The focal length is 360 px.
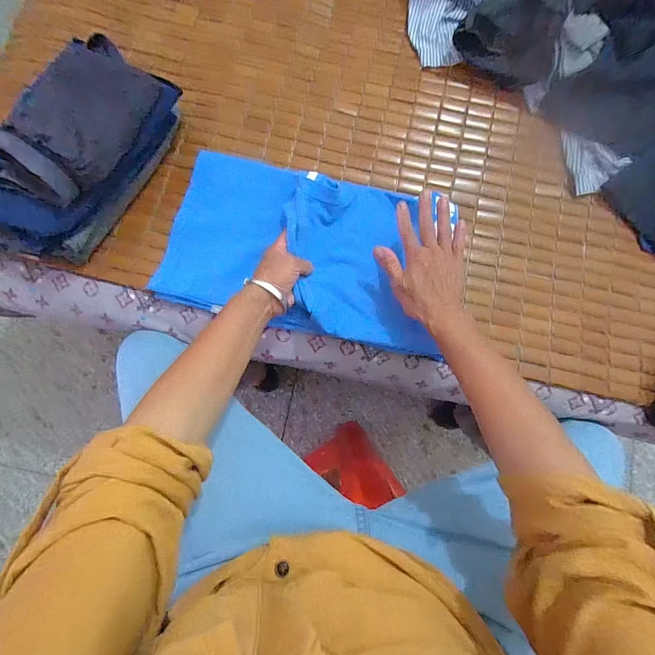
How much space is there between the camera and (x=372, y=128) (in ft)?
1.822

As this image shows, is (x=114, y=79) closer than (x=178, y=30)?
Yes

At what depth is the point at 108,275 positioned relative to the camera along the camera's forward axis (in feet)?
1.588

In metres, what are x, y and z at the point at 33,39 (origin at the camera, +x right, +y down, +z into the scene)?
(-0.451, -0.442, 0.547)

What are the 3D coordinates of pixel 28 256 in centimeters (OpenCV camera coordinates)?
(-40.2, -9.5, 47.9)

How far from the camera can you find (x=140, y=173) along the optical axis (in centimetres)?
48.9

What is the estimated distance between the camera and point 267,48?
0.571 meters

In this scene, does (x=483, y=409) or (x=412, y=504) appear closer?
(x=483, y=409)

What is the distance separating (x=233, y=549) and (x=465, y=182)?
56.7 cm

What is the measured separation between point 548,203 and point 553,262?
9.7cm

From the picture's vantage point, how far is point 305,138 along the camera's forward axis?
54.8cm

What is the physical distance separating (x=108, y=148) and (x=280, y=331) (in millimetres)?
306

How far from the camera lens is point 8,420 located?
91.6cm

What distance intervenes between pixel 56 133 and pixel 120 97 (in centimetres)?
8.5

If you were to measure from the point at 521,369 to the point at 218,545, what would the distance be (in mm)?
416

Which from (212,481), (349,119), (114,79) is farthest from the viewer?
(349,119)

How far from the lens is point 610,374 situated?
1.571ft

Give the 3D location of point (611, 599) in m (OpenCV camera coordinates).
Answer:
(0.167, 0.160, 0.209)

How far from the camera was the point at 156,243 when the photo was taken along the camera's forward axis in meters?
0.504

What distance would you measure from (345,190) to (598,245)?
37.6 cm

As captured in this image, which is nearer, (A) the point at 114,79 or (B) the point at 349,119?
(A) the point at 114,79

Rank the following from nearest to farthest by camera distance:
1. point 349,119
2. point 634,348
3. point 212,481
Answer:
point 212,481 → point 634,348 → point 349,119

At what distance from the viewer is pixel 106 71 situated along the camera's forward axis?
435 millimetres
